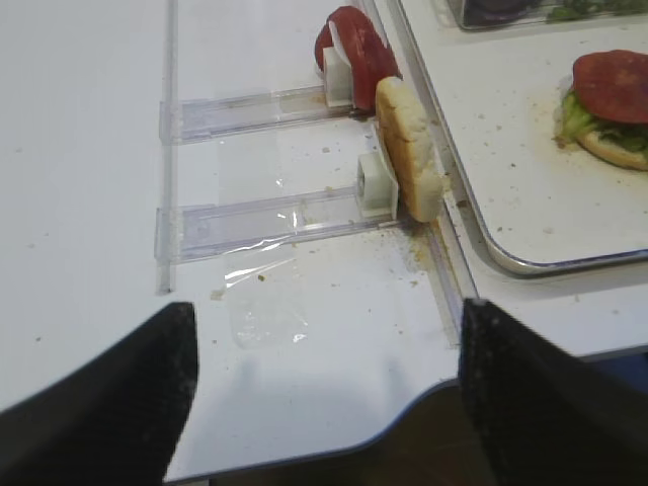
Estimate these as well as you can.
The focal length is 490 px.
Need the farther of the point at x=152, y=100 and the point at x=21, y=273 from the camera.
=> The point at x=152, y=100
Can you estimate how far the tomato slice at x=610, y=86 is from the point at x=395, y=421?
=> 0.257 m
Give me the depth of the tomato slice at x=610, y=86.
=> 0.333 m
